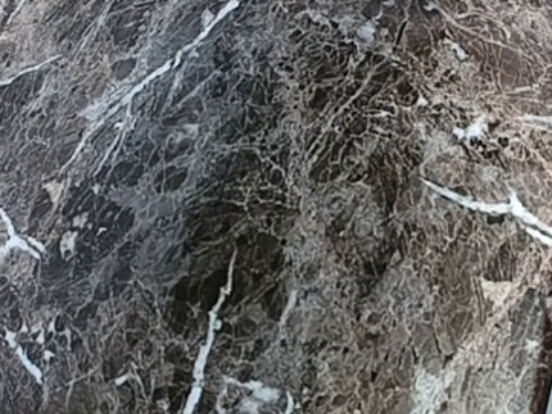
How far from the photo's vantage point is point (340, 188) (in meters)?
0.25

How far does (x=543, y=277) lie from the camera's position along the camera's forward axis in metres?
0.22

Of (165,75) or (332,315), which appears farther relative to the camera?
(165,75)

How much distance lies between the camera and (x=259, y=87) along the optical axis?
278 mm

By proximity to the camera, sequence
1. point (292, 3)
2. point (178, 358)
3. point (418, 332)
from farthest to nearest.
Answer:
point (292, 3)
point (178, 358)
point (418, 332)

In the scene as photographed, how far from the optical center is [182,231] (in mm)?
264

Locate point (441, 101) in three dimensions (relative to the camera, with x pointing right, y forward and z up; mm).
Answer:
(84, 253, 53)

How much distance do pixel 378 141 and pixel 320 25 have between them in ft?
0.26

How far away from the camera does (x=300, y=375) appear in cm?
23.1

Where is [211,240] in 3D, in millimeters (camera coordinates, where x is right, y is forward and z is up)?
(-32, 259, -17)

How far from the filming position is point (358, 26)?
0.28 m

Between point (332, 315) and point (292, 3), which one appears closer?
point (332, 315)

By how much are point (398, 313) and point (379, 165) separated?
72 mm

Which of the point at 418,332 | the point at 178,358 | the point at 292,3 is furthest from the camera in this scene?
the point at 292,3

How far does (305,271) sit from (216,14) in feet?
0.54

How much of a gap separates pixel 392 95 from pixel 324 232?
79mm

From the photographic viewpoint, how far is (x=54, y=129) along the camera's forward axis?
11.96 inches

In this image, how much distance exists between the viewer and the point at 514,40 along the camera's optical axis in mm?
254

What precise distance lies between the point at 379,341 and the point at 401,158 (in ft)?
0.29

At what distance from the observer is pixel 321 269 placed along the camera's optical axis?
243 mm

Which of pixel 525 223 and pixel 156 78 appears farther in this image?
pixel 156 78

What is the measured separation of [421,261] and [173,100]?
160mm

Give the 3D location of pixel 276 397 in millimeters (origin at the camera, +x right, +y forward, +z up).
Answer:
(1, 230, -88)
